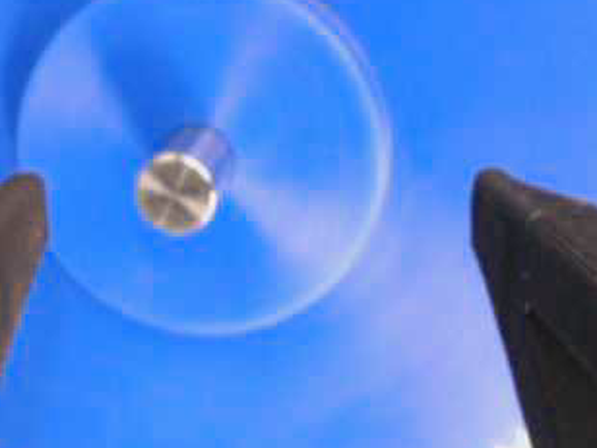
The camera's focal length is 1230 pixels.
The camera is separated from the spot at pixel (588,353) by 117 millimetres.
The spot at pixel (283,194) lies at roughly 200 millimetres from the camera.
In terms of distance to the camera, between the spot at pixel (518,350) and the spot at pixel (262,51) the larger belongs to the spot at pixel (262,51).
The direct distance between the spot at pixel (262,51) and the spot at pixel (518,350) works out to 73 millimetres.
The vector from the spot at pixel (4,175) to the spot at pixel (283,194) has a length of 49 millimetres.
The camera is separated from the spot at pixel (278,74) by 195 millimetres.
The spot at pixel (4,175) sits 209 millimetres from the camera.
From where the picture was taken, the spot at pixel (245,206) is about 200 millimetres away.
